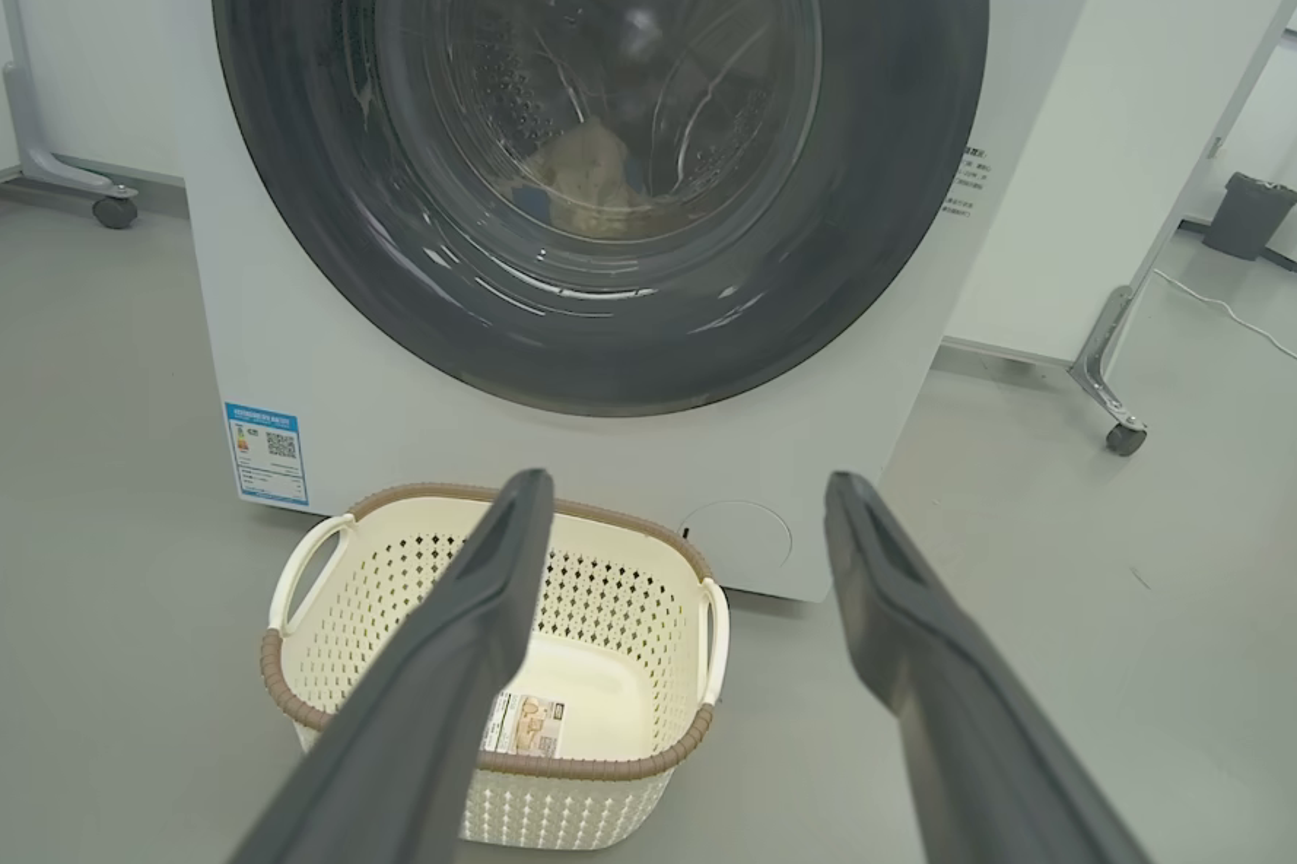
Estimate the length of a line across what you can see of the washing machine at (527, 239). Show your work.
Actual size ≈ 59.1 cm
Opposite edges: (194, 239), (979, 239)
Apparent size = 979 − 194 = 785 px
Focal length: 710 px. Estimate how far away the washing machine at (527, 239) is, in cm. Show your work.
Distance = focal length × actual size / apparent size = 710 × 59.1 / 785 = 53.5 cm
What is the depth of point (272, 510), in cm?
71.7
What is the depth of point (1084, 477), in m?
1.104
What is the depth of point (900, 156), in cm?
45.8
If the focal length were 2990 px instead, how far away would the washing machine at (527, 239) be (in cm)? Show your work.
Distance = focal length × actual size / apparent size = 2990 × 59.1 / 785 = 225.1 cm
